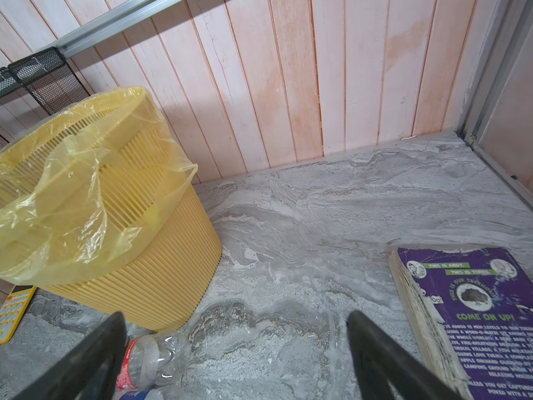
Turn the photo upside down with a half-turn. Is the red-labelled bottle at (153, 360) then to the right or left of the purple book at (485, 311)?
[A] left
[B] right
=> B
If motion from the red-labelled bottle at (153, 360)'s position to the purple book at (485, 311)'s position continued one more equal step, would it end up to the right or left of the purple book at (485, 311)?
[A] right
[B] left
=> A
